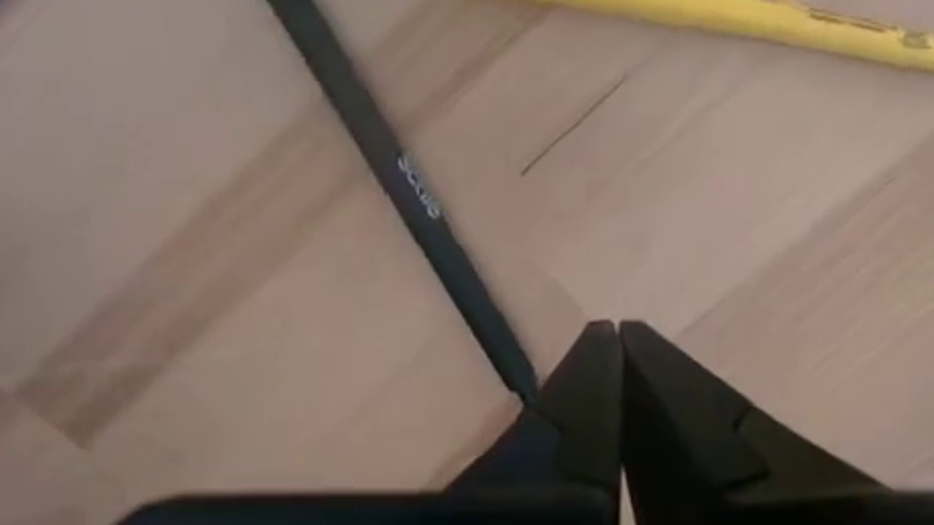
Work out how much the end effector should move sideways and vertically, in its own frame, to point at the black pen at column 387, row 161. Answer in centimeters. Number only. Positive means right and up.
(-4.7, 2.1)
